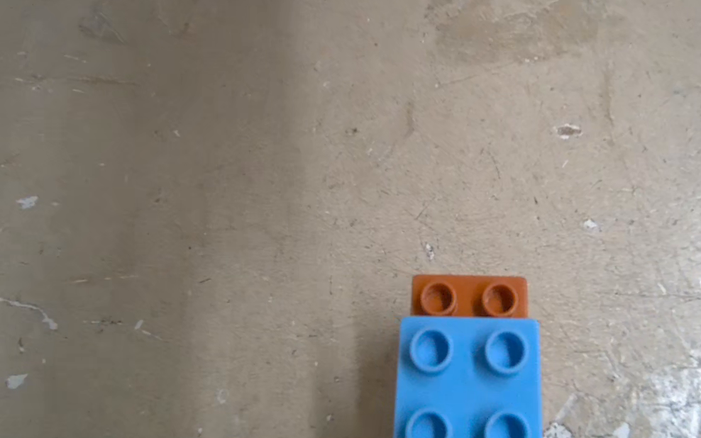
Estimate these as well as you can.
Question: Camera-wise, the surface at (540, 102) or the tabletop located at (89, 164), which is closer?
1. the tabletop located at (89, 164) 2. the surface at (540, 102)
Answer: 2. the surface at (540, 102)

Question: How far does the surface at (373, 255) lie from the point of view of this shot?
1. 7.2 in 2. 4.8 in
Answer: 1. 7.2 in

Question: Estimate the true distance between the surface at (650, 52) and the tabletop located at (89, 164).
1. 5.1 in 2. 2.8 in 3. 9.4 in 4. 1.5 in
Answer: 3. 9.4 in

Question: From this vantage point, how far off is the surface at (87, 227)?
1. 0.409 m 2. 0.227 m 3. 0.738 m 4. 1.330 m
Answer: 2. 0.227 m

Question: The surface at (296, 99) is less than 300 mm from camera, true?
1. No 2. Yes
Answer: 2. Yes

